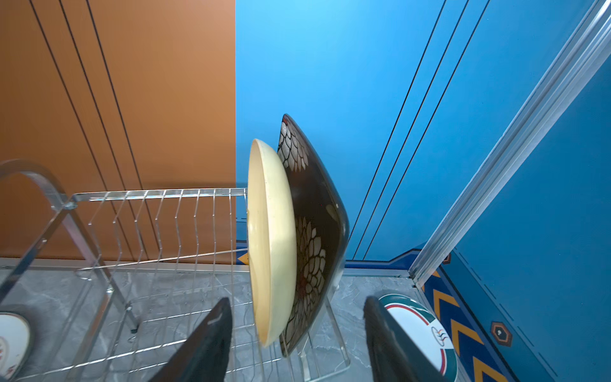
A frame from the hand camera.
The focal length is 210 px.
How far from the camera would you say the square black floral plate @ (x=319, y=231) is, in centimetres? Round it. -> 20 cm
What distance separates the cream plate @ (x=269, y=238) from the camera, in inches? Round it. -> 6 in
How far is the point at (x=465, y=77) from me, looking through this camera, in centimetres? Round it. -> 40 cm
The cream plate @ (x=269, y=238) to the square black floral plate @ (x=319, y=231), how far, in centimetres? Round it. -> 6 cm
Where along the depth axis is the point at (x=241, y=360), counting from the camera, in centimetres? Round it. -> 45 cm
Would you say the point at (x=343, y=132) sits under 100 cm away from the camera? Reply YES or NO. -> YES
